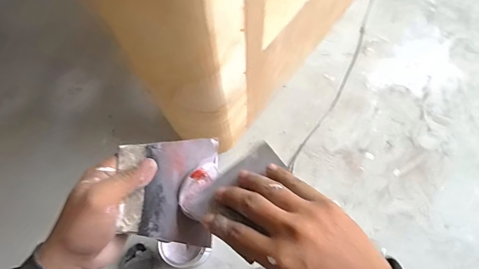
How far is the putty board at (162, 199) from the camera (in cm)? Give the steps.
Opposite edges: (168, 141), (169, 242)
Real size ≈ 10.1 cm
Size in the image = √((169 − 168)² + (242 − 141)²) = 101 px
Focal length ≈ 340 px
Depth = focal length × real size ÷ size in the image = 340 × 10.1 ÷ 101 = 34.0 cm
